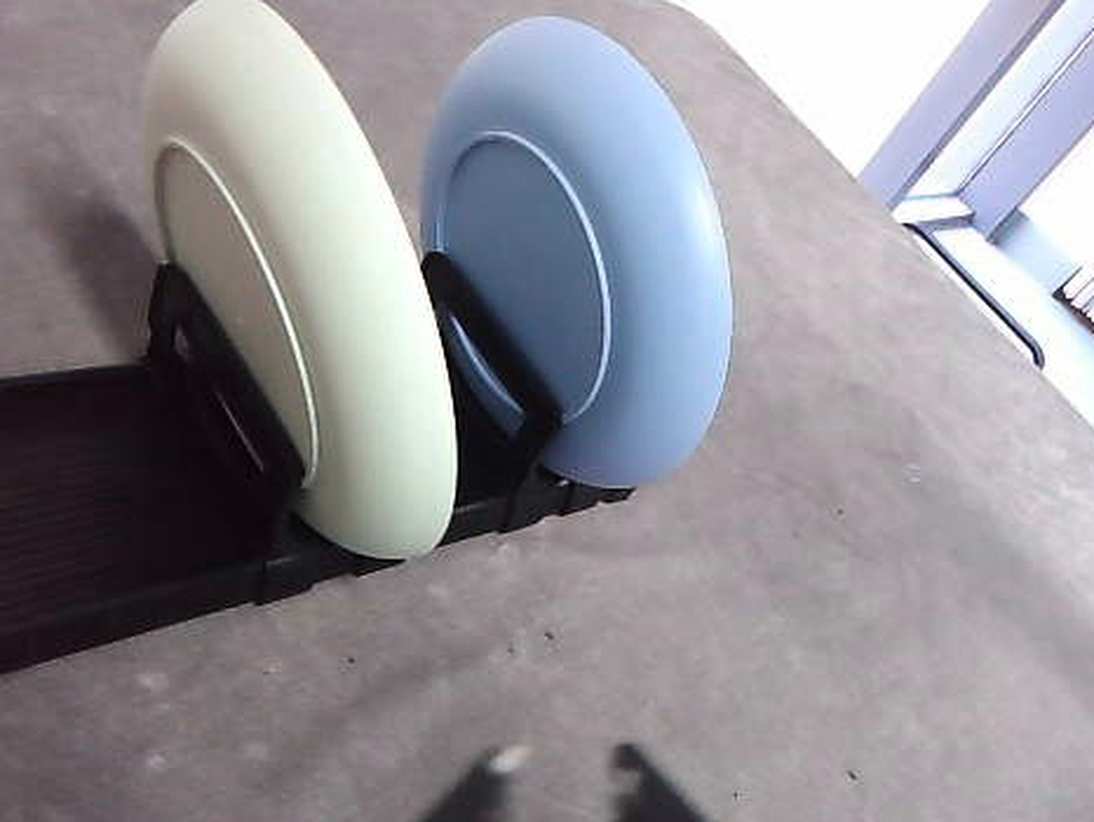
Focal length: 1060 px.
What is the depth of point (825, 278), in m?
0.852
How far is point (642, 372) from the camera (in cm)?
41.0
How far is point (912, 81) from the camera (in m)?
1.665
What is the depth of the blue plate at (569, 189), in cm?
42.5
